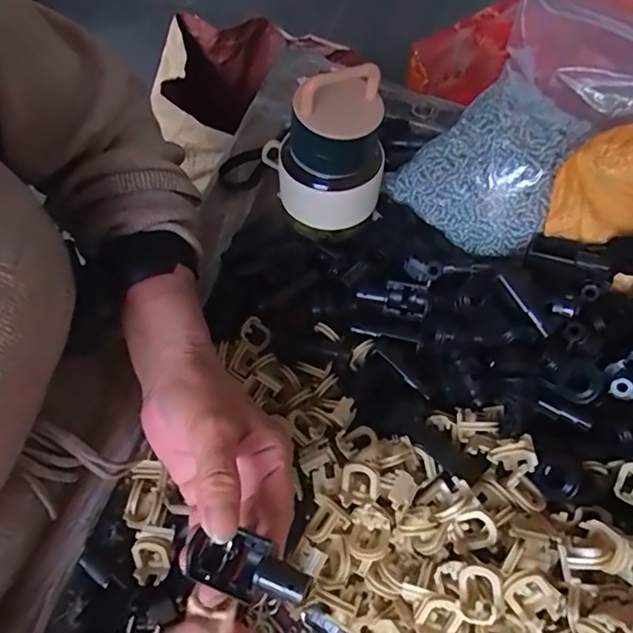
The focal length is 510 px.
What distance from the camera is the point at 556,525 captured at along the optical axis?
0.956 ft

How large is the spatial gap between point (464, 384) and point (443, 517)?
3.94 inches

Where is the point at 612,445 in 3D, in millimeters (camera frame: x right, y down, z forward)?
(185, 81, 321)

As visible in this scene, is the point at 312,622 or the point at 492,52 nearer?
the point at 312,622

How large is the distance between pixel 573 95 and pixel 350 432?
0.963 feet

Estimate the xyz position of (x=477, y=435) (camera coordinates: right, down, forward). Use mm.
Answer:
(104, 77, 331)

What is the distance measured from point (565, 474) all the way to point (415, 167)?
0.246 meters

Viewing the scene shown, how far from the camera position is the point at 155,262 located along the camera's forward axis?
309mm

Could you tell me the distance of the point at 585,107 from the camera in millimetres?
373

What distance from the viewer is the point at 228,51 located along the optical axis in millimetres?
795

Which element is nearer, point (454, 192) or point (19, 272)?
point (19, 272)

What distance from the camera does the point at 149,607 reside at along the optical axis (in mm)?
294

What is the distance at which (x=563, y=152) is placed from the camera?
35.3 cm

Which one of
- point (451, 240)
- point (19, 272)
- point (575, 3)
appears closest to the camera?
point (19, 272)

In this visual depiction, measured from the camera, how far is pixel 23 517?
10.69 inches

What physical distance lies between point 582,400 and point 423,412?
0.326 feet

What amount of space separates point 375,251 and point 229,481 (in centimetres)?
21.8

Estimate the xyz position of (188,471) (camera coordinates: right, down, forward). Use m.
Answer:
(-0.069, 0.084, 0.277)

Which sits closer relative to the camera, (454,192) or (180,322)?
(180,322)

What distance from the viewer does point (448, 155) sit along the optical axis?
385mm

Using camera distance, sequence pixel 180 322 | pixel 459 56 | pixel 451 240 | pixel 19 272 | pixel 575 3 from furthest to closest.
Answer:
pixel 459 56 → pixel 451 240 → pixel 575 3 → pixel 180 322 → pixel 19 272

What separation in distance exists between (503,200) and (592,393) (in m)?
0.144

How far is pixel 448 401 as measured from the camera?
0.356 m
